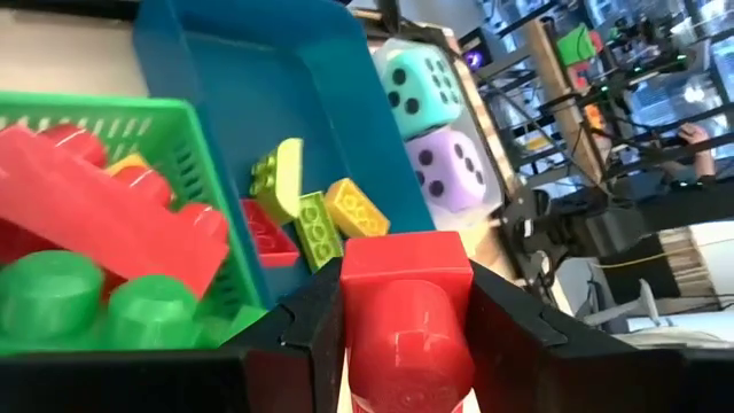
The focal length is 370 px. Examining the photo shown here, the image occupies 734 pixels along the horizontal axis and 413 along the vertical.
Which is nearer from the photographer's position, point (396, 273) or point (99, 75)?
point (396, 273)

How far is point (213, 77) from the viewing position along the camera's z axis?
28.8 centimetres

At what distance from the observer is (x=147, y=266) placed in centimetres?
14.7

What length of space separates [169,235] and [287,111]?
0.205 meters

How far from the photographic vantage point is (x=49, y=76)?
0.678ft

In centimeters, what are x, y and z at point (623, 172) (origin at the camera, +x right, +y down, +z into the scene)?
(118.3, -17.4, 171.4)

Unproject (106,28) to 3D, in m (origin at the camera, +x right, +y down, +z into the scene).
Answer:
(-0.170, -0.118, 0.237)

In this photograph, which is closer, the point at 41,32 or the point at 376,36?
the point at 41,32

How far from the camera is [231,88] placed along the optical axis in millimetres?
298

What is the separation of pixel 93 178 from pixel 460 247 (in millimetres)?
151

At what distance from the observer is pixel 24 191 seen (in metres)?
0.135

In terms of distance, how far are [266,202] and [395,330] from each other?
0.207 m

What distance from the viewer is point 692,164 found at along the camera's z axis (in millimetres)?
1574

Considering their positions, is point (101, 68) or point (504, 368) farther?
point (101, 68)

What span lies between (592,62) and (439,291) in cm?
216.7

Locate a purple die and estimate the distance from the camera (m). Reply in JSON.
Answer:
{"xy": [457, 170], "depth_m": 0.367}

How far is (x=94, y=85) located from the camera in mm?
223

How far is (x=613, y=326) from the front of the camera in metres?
2.164

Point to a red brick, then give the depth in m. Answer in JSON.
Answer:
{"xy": [405, 302], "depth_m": 0.081}
